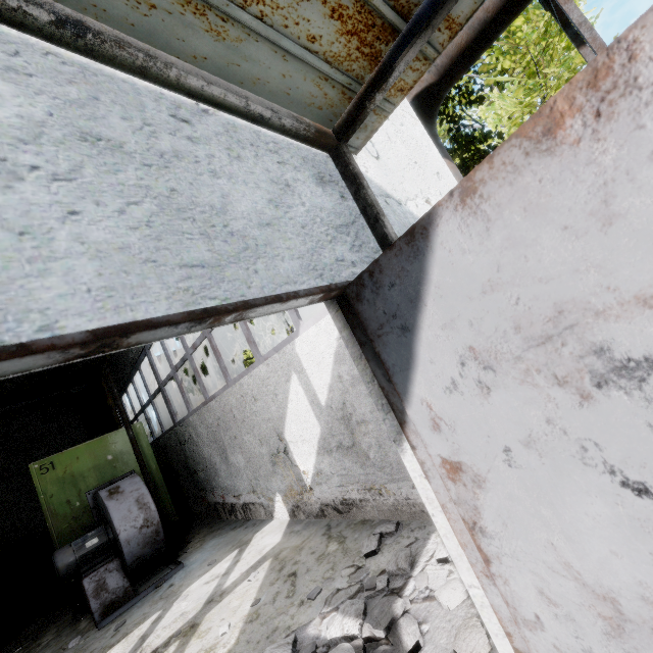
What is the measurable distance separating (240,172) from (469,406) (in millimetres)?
1153

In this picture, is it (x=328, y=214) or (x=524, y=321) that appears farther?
(x=328, y=214)

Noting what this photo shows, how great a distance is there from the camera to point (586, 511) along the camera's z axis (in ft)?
2.71

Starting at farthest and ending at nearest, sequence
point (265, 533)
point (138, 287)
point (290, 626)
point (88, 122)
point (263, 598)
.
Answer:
1. point (265, 533)
2. point (263, 598)
3. point (290, 626)
4. point (88, 122)
5. point (138, 287)

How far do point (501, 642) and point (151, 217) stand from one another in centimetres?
195

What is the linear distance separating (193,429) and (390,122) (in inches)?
313

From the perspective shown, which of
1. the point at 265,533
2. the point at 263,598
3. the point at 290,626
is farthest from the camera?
the point at 265,533

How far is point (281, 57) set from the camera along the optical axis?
47.3 inches

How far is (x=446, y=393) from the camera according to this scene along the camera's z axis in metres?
1.06

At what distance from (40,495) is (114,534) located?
1.88 m

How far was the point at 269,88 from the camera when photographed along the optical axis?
1.29 meters

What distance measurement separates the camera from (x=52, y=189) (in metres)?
0.80

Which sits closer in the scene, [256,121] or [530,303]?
[530,303]

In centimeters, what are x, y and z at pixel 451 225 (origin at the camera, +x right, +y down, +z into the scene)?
(34, -27, 89)

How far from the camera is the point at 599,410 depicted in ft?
2.42

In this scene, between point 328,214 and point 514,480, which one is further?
point 328,214

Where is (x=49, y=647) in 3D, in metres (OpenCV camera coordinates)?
(-4.58, 5.30, 5.39)

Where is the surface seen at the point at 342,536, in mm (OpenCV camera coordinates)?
(207, 2742, 4270)

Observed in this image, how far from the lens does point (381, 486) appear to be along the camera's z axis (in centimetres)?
406

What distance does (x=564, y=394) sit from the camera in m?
0.79

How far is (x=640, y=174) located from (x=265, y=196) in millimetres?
1076

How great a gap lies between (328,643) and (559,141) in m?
3.54

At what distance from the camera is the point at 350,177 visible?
5.03 ft
